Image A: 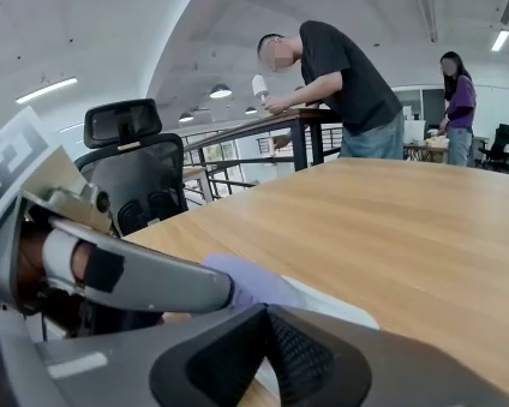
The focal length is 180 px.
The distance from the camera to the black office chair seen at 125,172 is 27.2 in.
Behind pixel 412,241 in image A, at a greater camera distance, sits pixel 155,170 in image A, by 23.7 in.
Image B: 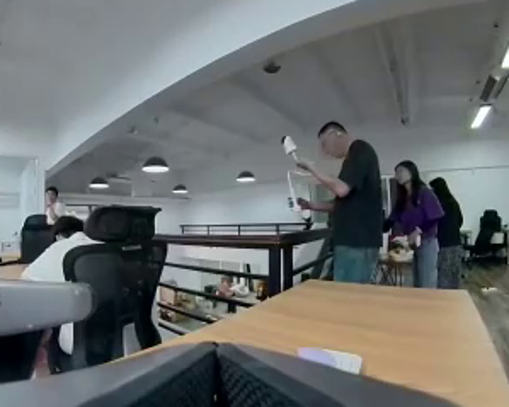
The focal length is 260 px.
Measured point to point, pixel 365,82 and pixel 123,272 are 201.7 in apart.
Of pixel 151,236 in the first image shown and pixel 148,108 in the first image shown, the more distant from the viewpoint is pixel 148,108 in the first image shown.
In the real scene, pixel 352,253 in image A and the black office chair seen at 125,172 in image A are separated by 33.6 in, point to point.
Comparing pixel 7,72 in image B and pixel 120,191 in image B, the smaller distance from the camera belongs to pixel 7,72 in image B.
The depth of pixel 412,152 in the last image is 229.6 in.
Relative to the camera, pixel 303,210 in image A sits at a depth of 13.4 in.
